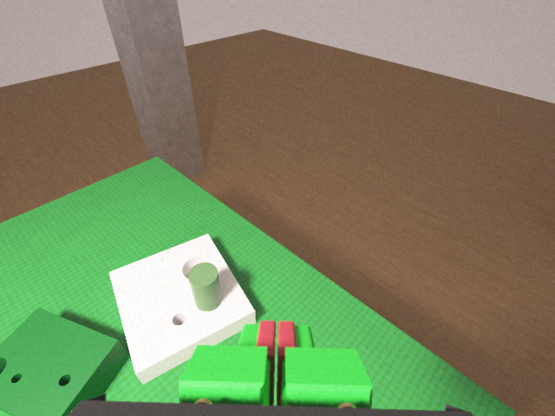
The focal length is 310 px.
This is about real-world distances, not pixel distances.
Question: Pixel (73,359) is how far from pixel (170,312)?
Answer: 13 cm

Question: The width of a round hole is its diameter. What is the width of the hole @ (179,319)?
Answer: 2 cm

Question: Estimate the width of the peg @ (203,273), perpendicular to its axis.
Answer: 4 cm

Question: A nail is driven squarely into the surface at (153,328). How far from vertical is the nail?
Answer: 0°

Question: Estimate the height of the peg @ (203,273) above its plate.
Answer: 7 cm

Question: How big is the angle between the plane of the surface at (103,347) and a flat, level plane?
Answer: 0°

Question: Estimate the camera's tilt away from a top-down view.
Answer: 48°

